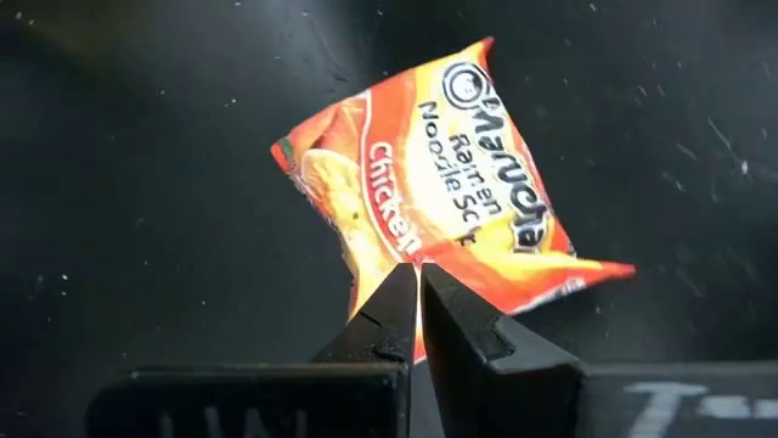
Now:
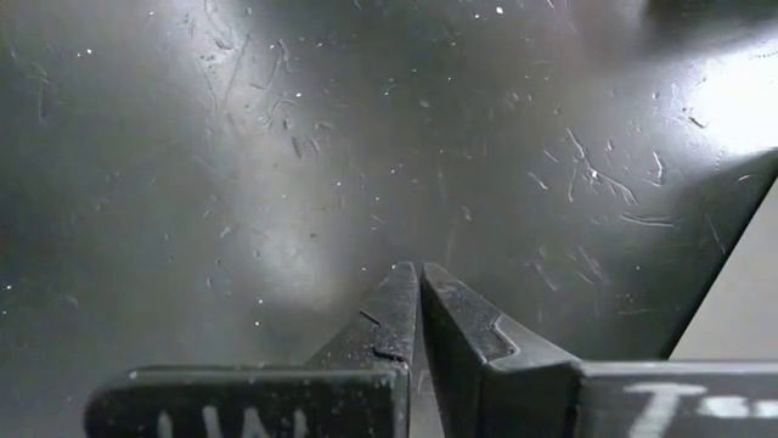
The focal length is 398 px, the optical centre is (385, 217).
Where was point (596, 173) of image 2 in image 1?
[746, 165]
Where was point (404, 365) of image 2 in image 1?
on the gripper
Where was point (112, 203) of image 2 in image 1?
[268, 233]
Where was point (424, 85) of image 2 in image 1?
[538, 93]
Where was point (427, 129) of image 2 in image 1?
[543, 138]
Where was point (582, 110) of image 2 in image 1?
[725, 95]
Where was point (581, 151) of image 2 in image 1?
[726, 142]
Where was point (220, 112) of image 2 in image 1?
hidden
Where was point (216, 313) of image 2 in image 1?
hidden
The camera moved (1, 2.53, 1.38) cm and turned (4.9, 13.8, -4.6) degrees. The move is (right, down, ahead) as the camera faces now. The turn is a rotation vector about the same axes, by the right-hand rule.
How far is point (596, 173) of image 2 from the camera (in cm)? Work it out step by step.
Same point in image 1: (746, 165)
Lens distortion: small
Corrected for the turn = (746, 165) rotated by (-4.9, -13.8, 4.6) degrees = (600, 226)
Shift in y = 226 - 173 = 53 px
Pixels from centre = 226 - 217 = 9 px
Depth = (focal length * move down - pixels from centre * move ahead) / shift = (398 * 2.53 - 9 * 1.38) / 53 = (1006.94 - 12.42) / 53 = 994.52 / 53 = 18.8 cm
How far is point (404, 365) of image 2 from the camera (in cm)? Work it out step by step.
Same point in image 1: it moves with the camera, so can't triangulate
Depth ≈ 6.0 cm
